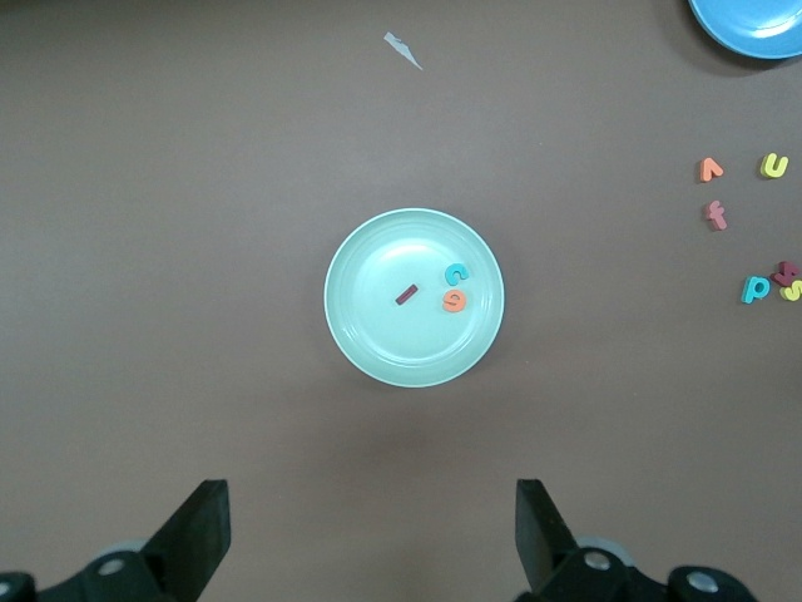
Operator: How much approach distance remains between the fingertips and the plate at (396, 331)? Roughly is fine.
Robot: 15 inches.
